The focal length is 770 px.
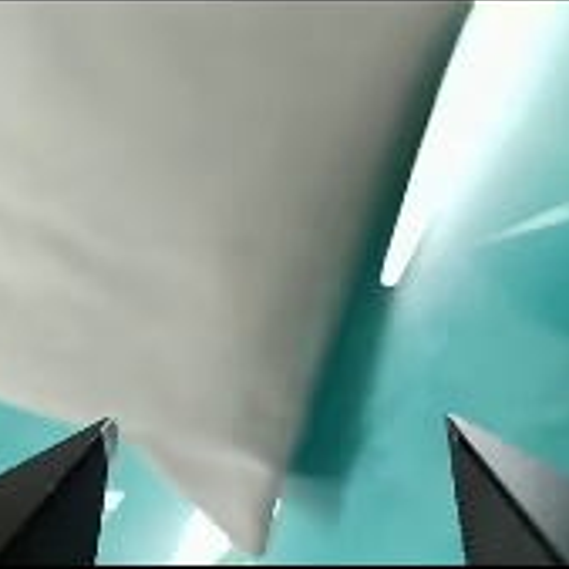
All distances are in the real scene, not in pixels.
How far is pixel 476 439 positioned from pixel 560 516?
38 mm

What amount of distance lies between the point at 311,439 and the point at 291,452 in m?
0.011

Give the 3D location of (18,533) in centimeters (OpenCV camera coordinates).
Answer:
(-4.2, 3.9, 11.8)

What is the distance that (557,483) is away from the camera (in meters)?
0.135

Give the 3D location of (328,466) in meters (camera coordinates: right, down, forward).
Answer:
(0.015, 0.062, 0.260)

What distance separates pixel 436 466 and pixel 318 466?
0.042 meters

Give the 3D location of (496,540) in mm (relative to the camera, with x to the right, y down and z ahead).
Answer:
(40, 48, 145)

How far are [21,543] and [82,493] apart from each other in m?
0.026

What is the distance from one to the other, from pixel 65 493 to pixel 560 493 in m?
0.086

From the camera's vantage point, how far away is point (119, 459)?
0.314 m

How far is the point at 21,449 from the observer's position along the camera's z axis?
1.121 feet

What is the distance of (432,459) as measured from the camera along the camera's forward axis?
24.0cm

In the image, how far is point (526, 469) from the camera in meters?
0.142

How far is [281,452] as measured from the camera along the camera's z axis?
27.0 centimetres

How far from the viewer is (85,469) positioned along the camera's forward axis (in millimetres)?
147

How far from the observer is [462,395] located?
0.229 meters

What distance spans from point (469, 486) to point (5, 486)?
92mm

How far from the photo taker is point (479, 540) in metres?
0.151
